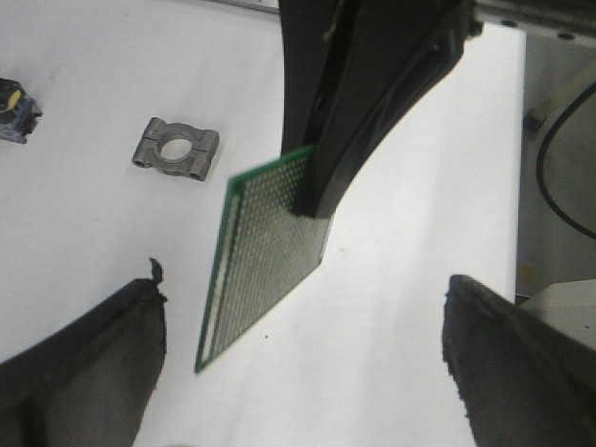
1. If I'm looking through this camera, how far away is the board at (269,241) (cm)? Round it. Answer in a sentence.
The depth is 14 cm.
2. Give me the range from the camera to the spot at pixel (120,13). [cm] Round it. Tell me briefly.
40 cm or so.
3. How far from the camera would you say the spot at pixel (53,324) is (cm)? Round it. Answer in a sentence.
It's 30 cm away.
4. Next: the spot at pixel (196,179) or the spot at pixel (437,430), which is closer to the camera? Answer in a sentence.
It's the spot at pixel (437,430).
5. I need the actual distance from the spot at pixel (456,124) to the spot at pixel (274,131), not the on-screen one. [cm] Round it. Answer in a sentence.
They're about 14 cm apart.
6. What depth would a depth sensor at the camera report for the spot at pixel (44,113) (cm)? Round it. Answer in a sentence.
The spot at pixel (44,113) sits about 36 cm away.
